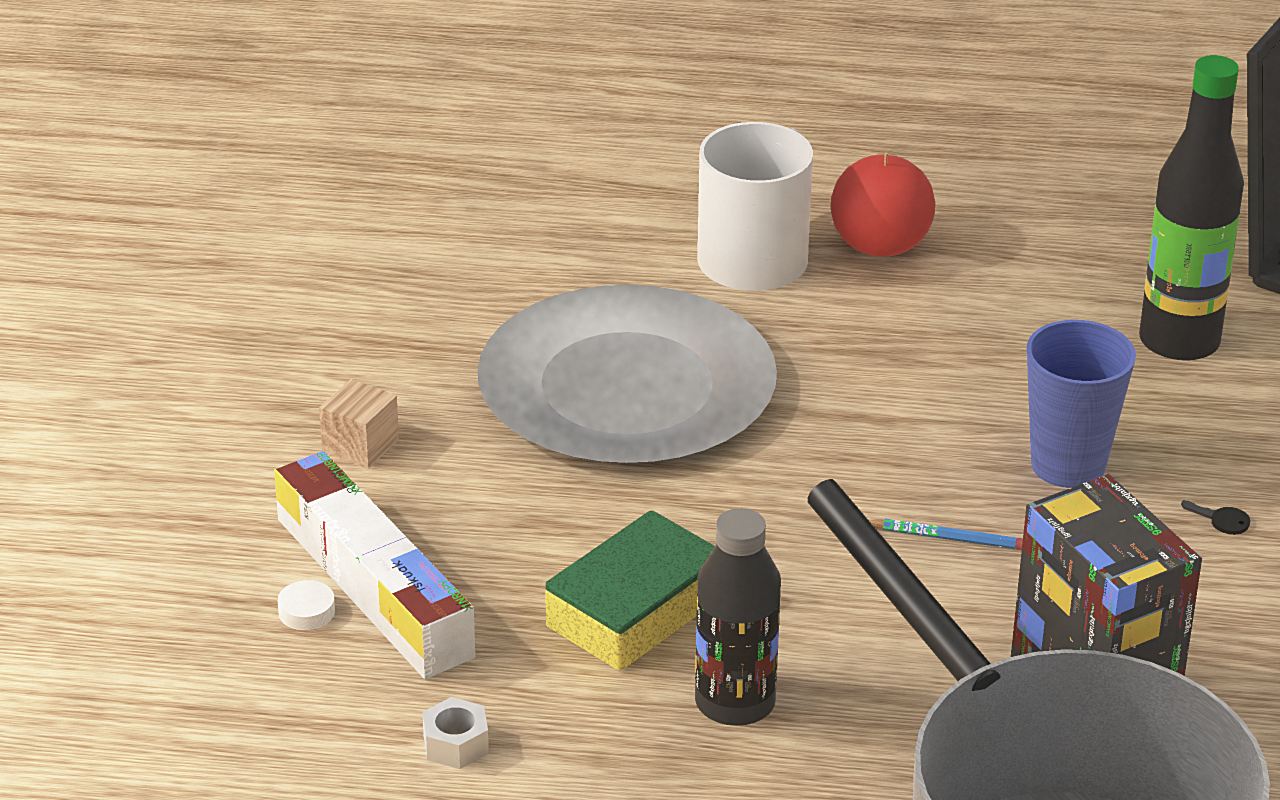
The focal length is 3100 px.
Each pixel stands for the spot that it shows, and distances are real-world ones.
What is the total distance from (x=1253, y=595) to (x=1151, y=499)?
11.5 cm

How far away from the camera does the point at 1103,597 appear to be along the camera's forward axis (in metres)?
1.845

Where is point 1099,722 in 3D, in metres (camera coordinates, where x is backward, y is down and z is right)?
(-1.862, 0.194, 0.276)

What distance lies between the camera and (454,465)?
215.9 cm

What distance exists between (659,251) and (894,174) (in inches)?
7.48

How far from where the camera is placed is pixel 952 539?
2095 millimetres

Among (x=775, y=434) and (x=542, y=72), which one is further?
(x=542, y=72)

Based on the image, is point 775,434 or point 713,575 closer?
point 713,575

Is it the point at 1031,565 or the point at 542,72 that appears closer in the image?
the point at 1031,565

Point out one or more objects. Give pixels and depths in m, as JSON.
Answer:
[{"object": "pencil", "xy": [948, 533], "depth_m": 2.093}]

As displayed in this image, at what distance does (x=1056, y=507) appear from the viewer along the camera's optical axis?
1.889 meters

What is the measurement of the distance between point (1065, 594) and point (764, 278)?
0.516m

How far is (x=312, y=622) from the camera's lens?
2016mm

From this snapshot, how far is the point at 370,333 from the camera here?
228.4cm

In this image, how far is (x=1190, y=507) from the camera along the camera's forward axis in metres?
2.122

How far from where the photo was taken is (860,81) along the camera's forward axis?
2575mm

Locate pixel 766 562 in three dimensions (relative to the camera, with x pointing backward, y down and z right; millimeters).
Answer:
(-1894, 99, 77)

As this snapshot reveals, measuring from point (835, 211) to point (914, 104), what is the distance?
9.34 inches
